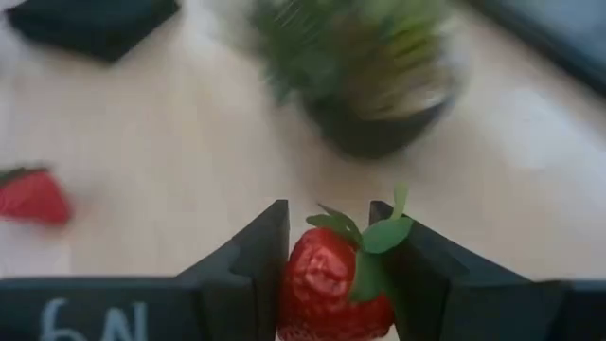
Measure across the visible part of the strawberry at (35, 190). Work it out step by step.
True size ≈ 2.9 cm
Edge pixels: (35, 169), (35, 220)
Size in pixels = 220 - 169 = 51 px
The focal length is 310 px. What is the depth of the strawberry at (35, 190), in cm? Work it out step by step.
Distance = focal length · true size / size in pixels = 310 · 2.9 / 51 = 17.6 cm
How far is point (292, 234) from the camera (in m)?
0.175
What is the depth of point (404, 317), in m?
0.078
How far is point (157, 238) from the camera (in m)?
0.176
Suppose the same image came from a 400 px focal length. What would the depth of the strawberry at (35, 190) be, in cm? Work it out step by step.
Distance = focal length · true size / size in pixels = 400 · 2.9 / 51 = 22.7 cm
